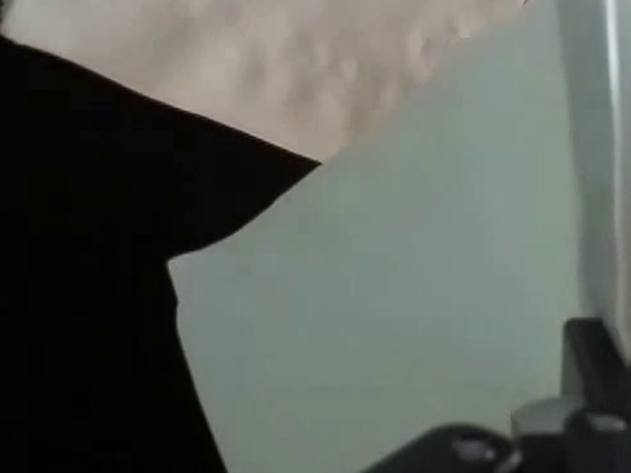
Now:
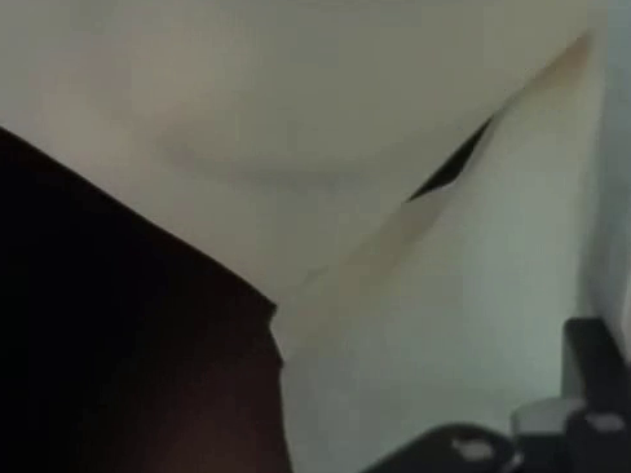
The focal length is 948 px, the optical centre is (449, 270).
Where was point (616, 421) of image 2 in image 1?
on the gripper
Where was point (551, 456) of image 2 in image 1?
on the gripper
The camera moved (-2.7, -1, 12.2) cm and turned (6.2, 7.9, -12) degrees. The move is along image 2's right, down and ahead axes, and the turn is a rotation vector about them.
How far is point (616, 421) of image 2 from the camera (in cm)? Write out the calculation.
Same point in image 1: it moves with the camera, so can't triangulate
Estimated depth: about 12.7 cm
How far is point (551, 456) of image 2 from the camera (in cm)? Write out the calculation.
Same point in image 1: it moves with the camera, so can't triangulate
Estimated depth: about 12.8 cm
